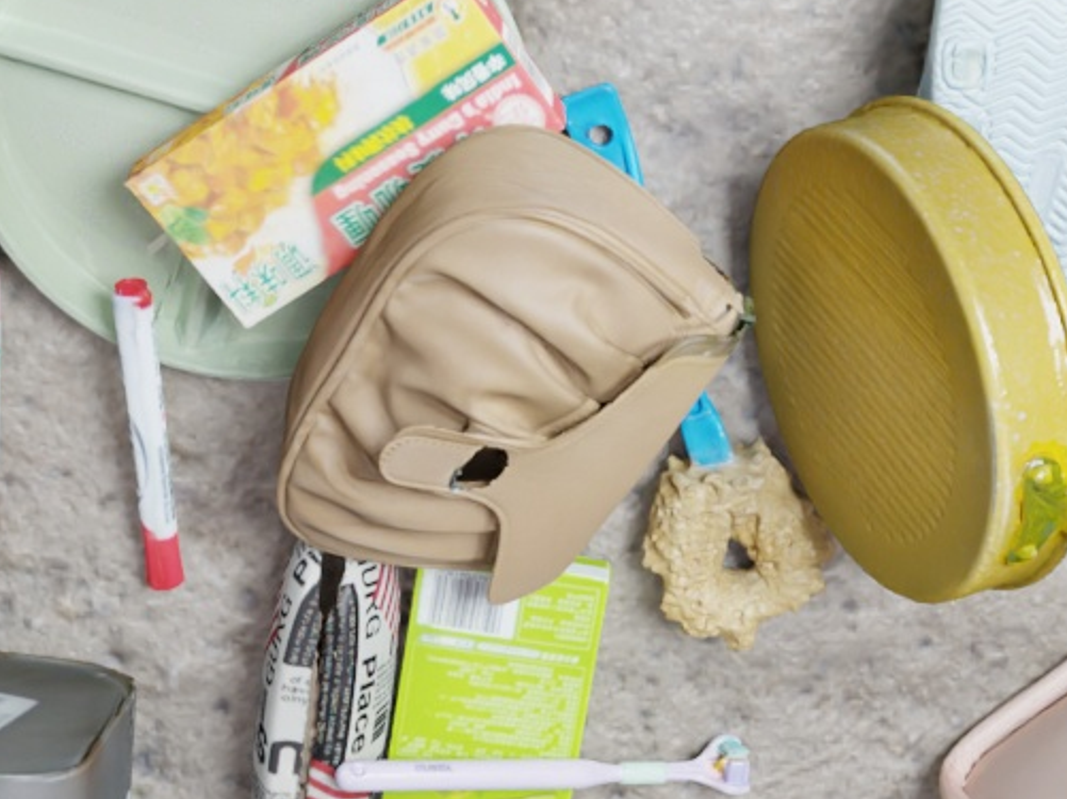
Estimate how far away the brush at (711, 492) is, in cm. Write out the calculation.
Opposite edges: (567, 94), (808, 604)
Real span parallel to the image plane: about 24.2 cm
Span in pixels = sqrt((808 - 567)^2 + (604 - 94)^2) = 564 px
Focal length: about 1950 px
Depth = focal length * real span / span in pixels = 1950 * 24.2 / 564 = 83.7 cm
